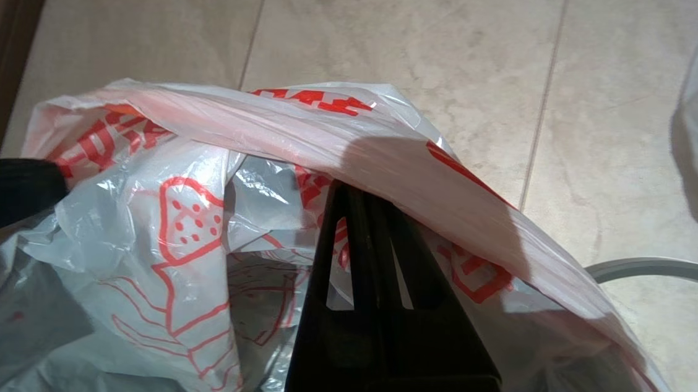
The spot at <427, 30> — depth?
approximately 40.1 cm
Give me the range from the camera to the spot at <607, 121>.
approximately 36.2 cm
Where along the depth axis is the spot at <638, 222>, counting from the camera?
approximately 34.7 cm
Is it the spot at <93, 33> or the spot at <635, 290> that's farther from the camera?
the spot at <93, 33>
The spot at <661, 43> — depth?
approximately 36.3 cm
